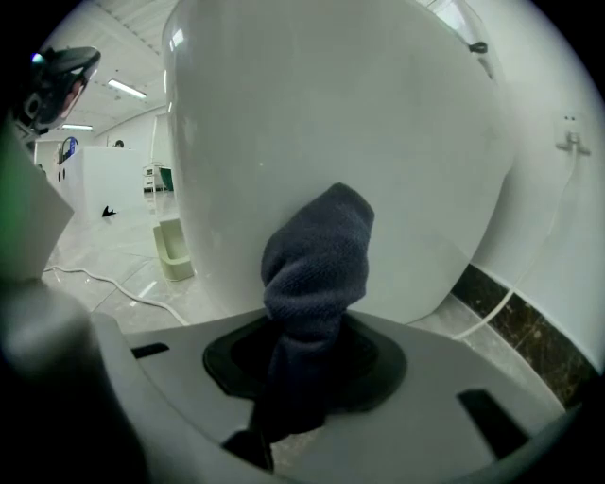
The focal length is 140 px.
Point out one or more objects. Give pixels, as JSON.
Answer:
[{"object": "toilet", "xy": [332, 122]}]

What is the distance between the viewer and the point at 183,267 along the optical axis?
25.7 cm
